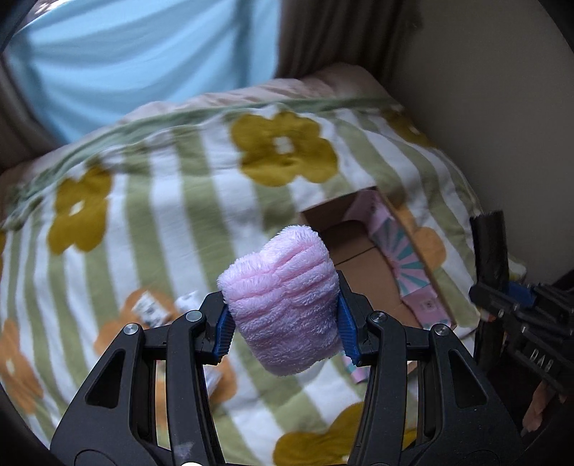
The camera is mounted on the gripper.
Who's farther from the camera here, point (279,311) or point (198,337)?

Point (279,311)

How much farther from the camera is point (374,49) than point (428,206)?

Around 17.7 centimetres

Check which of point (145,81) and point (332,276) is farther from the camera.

Point (145,81)

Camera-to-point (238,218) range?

Around 44.2 centimetres

